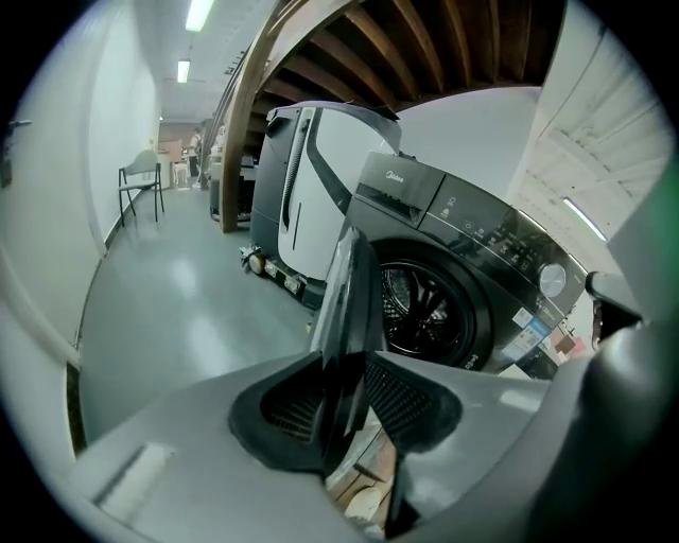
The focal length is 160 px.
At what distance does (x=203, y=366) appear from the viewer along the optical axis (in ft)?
1.687

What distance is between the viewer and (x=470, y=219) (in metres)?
0.242

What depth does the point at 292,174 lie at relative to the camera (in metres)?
0.622

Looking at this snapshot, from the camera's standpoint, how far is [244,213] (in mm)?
1490

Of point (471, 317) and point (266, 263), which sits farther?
point (266, 263)

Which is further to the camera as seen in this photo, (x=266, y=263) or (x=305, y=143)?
(x=266, y=263)

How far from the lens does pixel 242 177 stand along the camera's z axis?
1284 mm

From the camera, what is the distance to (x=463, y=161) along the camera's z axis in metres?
1.019

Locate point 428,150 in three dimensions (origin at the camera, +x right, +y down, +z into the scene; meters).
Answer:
(0.800, -1.129, 1.147)

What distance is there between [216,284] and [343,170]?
0.973m

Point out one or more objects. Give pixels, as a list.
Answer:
- door [346, 298]

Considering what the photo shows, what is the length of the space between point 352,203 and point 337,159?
0.284 meters

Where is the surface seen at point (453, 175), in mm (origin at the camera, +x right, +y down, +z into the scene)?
(217, -188, 242)

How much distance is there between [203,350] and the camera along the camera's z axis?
56.4 centimetres

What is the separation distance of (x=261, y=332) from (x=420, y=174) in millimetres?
897

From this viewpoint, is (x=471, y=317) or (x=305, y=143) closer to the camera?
(x=471, y=317)

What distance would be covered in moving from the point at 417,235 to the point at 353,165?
16.47 inches

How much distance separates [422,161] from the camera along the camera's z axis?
1.213 meters
